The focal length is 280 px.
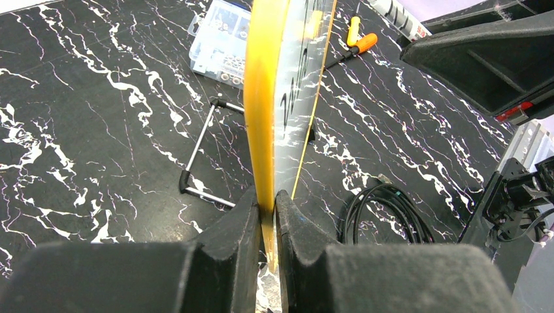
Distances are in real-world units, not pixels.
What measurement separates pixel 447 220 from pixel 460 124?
0.244 meters

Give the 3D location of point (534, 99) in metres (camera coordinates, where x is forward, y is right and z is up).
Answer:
(0.181, 0.171, 0.039)

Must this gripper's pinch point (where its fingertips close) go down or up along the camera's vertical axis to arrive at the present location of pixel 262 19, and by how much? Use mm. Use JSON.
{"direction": "up", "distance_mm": 48}

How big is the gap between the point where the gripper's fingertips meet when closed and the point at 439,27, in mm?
151

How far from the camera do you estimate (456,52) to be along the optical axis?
17.1cm

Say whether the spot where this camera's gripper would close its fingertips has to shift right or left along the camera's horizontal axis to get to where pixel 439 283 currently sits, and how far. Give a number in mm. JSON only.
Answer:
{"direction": "right", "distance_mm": 21}

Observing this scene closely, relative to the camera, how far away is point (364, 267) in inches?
1.25

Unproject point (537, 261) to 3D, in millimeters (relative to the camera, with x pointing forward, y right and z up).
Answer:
(528, 502, -194)

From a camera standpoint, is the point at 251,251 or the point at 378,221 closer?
the point at 251,251

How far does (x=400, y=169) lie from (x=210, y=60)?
0.374 m

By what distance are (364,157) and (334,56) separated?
0.726 feet

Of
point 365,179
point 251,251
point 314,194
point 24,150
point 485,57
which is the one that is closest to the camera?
point 251,251

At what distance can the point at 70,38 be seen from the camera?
401mm

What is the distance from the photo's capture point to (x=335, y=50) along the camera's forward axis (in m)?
0.575

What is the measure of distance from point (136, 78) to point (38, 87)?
118mm

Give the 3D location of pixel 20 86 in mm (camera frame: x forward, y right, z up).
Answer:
(353, -319, 93)

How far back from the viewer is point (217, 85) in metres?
0.450

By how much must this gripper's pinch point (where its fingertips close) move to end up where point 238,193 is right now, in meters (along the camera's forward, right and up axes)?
(0.243, -0.044, -0.030)

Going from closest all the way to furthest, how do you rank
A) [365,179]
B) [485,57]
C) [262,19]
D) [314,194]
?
1. [262,19]
2. [485,57]
3. [314,194]
4. [365,179]

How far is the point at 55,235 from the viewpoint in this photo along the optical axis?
0.999 feet

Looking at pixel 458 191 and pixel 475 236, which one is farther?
pixel 458 191

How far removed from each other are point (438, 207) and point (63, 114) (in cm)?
59.9

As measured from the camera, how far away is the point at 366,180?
47.0 cm

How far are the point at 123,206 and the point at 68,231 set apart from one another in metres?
0.060

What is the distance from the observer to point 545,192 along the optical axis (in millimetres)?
509

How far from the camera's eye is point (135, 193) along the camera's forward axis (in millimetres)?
348

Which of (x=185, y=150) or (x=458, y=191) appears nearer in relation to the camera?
(x=185, y=150)
